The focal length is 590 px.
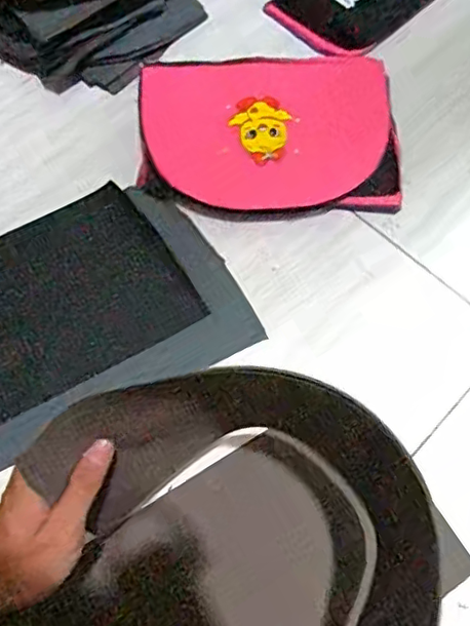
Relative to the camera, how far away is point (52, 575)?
393mm

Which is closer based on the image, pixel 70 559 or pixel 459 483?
pixel 70 559

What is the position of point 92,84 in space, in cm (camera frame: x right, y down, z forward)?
(-18.4, -29.8, 78.5)

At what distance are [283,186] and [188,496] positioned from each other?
0.349 meters

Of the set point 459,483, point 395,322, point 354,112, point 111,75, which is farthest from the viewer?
point 111,75

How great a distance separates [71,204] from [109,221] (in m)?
0.052

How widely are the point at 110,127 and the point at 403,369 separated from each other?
45.5cm

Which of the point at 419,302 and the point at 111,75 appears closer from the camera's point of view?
the point at 419,302

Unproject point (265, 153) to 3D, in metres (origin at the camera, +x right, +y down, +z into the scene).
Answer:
(0.036, -0.184, 0.682)

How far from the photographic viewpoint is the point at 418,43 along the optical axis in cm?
78.3

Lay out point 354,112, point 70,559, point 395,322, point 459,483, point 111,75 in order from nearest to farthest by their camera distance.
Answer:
point 70,559 < point 459,483 < point 395,322 < point 354,112 < point 111,75

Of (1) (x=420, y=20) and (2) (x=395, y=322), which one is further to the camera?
(1) (x=420, y=20)

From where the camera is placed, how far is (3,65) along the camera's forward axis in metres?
0.806

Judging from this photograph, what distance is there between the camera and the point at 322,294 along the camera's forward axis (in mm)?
643

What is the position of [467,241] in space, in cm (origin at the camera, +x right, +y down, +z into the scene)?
(26.4, -8.1, 65.5)

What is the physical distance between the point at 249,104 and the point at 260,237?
16.9 cm

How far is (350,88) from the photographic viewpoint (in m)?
0.703

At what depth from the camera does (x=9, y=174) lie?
2.436 feet

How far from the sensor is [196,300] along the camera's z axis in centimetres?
65.5

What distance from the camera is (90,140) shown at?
0.746 meters

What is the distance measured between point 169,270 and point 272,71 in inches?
10.98

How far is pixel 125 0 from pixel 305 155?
0.308 meters

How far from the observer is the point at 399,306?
2.054ft
